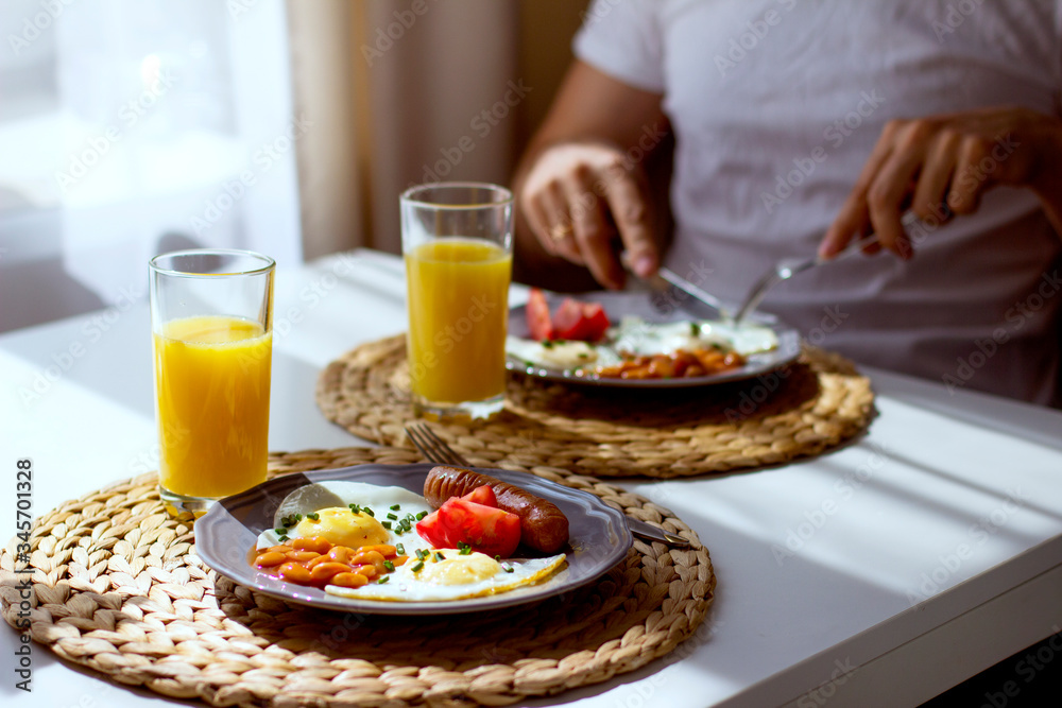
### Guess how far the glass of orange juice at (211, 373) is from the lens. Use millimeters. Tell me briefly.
Close to 903 mm.

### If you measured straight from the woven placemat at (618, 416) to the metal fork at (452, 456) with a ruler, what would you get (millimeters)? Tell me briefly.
~166 mm

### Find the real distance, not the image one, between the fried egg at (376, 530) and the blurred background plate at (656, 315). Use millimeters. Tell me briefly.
About 517 mm, straight-line.

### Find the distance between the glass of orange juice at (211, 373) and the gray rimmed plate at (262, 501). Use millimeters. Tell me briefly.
Close to 88 mm.

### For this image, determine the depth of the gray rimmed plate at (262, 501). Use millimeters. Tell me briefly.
I'd estimate 860 mm.

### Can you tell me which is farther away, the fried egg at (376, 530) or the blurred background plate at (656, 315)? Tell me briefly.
the blurred background plate

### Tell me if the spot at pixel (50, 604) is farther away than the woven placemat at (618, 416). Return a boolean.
False

